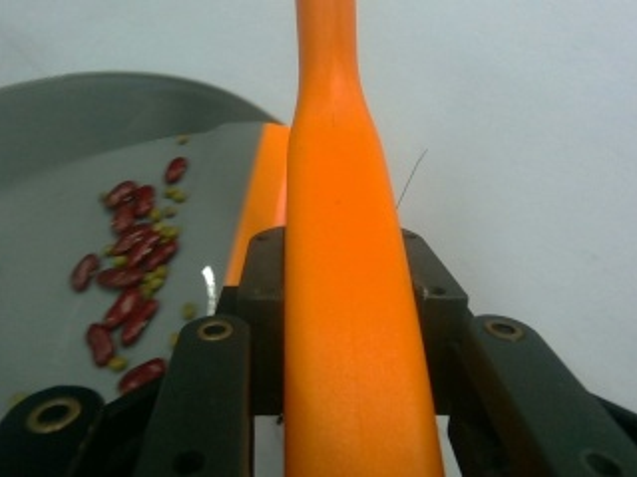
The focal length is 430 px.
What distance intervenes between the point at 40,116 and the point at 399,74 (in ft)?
0.557

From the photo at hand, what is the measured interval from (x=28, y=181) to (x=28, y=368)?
0.090 metres

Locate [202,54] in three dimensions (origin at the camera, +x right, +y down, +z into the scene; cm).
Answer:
(-6.5, -10.3, 23.8)

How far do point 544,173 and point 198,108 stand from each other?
0.155m

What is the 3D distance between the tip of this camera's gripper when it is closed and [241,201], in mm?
75

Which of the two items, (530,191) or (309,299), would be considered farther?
(530,191)

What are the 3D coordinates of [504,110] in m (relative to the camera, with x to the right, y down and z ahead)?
(0.087, -0.061, 0.208)

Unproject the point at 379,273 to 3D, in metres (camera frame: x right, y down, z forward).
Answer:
(0.011, 0.006, 0.080)

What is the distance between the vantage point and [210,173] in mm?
186

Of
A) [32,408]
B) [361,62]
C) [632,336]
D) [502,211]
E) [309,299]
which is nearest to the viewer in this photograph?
[32,408]

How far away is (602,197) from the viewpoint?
17.8cm

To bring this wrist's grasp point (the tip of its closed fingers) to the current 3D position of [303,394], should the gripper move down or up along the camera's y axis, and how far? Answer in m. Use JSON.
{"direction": "down", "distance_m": 0.018}

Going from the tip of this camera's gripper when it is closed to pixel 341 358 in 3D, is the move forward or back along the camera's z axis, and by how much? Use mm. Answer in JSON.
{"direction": "back", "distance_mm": 43}

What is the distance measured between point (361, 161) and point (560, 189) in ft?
0.401

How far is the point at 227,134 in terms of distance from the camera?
0.200m

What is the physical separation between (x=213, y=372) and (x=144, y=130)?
0.170m

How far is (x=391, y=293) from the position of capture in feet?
0.254

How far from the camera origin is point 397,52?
237 millimetres

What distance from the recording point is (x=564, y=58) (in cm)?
23.2

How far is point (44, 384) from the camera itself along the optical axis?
0.133 metres

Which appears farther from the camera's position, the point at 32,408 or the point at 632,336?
the point at 632,336

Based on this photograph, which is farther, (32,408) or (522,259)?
(522,259)

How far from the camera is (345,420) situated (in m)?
0.063

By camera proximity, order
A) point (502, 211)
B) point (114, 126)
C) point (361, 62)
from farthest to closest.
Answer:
point (361, 62) > point (114, 126) > point (502, 211)

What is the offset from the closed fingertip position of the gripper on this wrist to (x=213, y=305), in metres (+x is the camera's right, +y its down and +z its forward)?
(-0.039, 0.017, 0.037)

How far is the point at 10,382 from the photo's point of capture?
133mm
